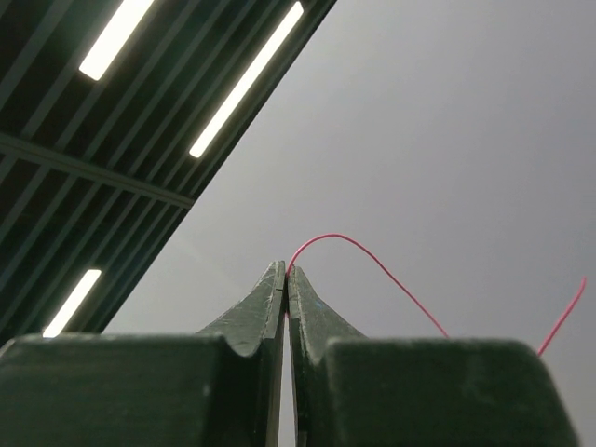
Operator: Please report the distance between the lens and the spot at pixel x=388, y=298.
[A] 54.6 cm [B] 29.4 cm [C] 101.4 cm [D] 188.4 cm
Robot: [A] 54.6 cm
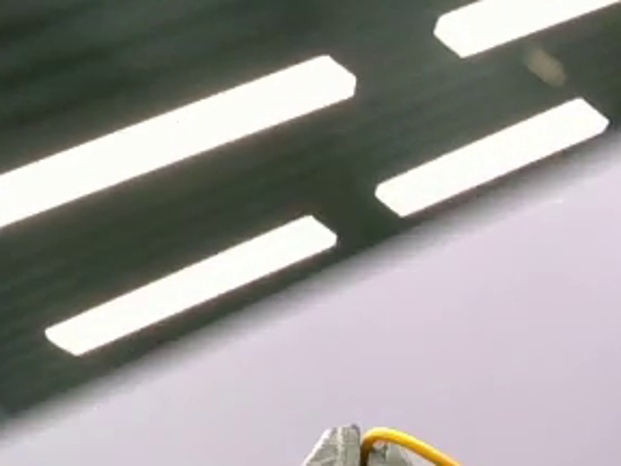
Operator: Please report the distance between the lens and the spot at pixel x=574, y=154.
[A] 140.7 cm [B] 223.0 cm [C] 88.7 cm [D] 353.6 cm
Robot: [D] 353.6 cm
